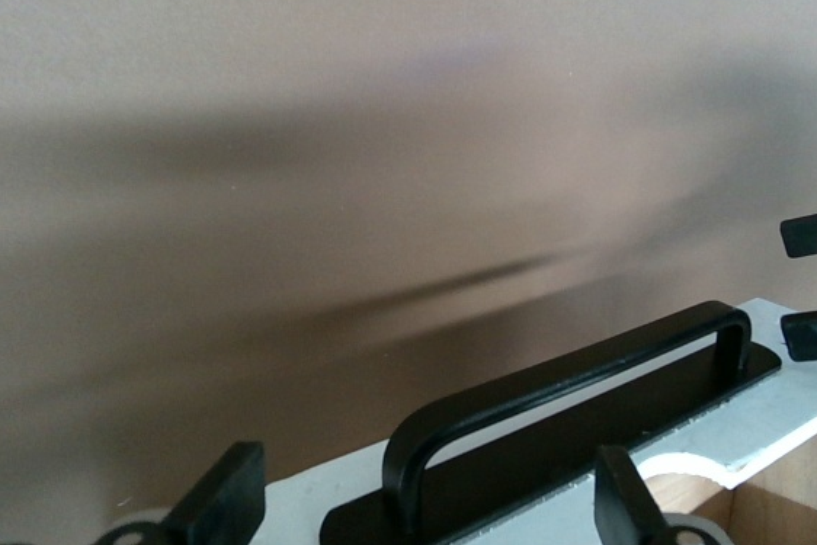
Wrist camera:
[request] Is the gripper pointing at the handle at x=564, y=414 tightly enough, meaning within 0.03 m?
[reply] No
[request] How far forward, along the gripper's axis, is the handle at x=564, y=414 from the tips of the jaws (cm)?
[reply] 6.1 cm from the fingertips.
